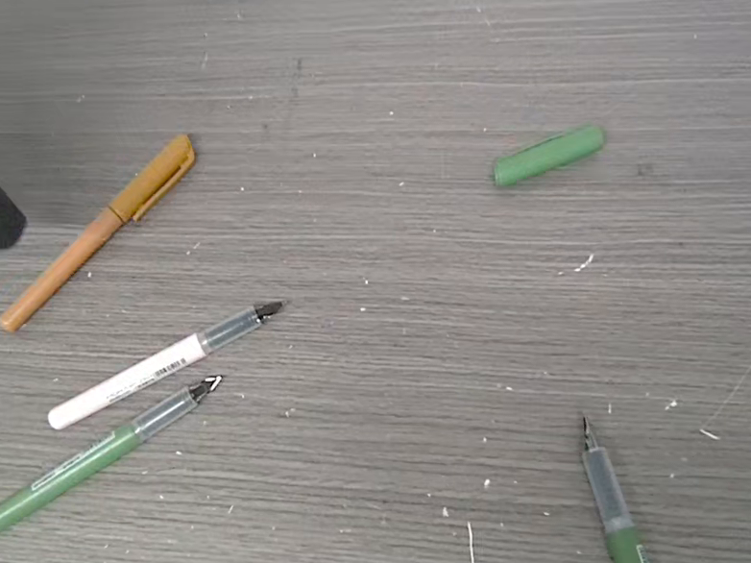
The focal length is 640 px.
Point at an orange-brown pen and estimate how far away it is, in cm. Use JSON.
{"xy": [164, 171], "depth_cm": 36.5}
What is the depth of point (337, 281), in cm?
33.0
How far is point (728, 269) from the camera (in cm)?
30.4
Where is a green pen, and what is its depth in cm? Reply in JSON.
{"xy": [618, 527], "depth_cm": 25.7}
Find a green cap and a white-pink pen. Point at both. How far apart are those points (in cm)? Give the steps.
Green cap: pixel (574, 143), depth ≈ 33.4 cm
White-pink pen: pixel (241, 324), depth ≈ 31.8 cm
Difference in the image plane ≈ 19.1 cm
Depth difference = 33.4 - 31.8 = 1.6 cm
Distance = √(difference in the image plane² + depth difference²) = √(19.1² + 1.6²) = 19.2 cm
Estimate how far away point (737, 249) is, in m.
0.308
